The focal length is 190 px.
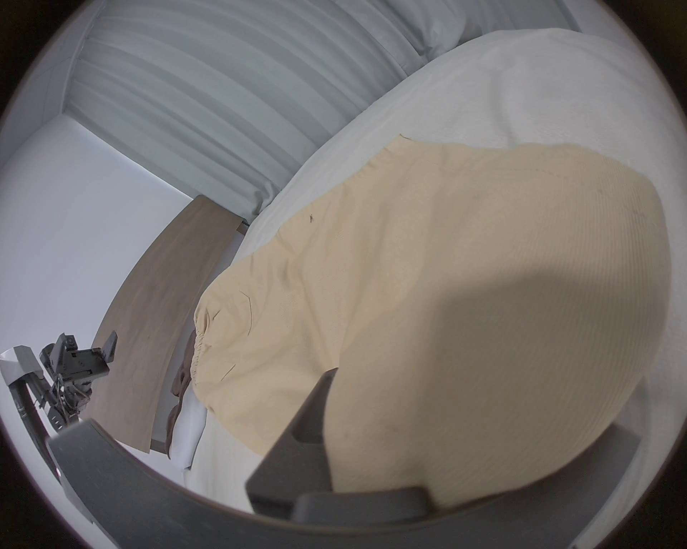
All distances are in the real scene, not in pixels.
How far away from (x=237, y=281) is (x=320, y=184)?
0.866 feet

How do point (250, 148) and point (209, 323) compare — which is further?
point (250, 148)

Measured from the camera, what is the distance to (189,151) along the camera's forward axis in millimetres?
824

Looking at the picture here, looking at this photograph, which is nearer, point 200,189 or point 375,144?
point 375,144

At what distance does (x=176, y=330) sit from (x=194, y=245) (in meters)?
0.523

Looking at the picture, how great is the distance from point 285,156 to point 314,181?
2.423ft

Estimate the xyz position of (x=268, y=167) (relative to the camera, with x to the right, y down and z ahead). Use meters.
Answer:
(-0.462, -0.676, 1.013)

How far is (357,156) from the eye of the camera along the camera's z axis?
0.300 metres

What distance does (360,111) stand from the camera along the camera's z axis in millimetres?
760

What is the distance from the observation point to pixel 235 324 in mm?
250

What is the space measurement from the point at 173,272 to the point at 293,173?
0.918 metres

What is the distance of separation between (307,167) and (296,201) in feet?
1.387

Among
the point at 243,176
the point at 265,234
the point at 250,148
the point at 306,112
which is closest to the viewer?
the point at 265,234

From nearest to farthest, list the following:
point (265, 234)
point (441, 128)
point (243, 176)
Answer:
point (441, 128) < point (265, 234) < point (243, 176)

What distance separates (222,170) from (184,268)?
0.656m

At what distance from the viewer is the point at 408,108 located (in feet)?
0.880

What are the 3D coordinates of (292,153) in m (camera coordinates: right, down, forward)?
(-0.291, -0.709, 0.943)

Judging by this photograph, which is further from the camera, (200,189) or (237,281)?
(200,189)

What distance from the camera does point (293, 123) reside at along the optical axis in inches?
32.75

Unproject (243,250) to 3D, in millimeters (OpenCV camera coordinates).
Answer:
(-462, -118, 805)

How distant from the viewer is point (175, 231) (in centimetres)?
87.7

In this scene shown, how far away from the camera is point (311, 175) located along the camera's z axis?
0.561 metres

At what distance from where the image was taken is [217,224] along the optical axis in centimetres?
110.6
